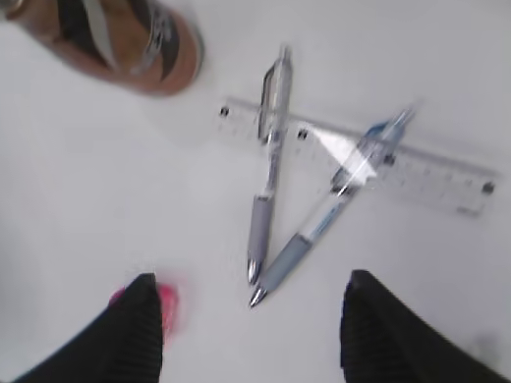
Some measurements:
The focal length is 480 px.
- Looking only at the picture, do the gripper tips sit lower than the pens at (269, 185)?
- yes
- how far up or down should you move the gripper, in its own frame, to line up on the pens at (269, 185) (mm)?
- down by 44 mm
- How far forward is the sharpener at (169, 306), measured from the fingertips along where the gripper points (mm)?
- 147 mm
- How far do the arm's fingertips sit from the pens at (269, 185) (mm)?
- 165 mm
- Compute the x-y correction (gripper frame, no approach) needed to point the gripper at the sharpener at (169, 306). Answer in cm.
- left by 4.7 cm, down by 12.2 cm
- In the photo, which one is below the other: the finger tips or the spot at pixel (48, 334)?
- the spot at pixel (48, 334)
